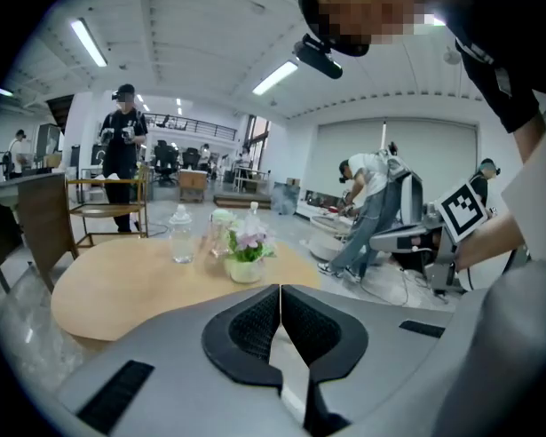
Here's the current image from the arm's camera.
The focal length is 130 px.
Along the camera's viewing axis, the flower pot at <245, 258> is 39 cm out.
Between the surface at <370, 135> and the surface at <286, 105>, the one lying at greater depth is the surface at <286, 105>.
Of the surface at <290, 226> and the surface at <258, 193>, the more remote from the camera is the surface at <258, 193>.
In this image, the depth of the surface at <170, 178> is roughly 345 cm.
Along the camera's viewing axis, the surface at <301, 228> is 259 cm out.
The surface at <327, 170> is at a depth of 302 cm.
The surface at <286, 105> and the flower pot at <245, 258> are 399 cm apart.
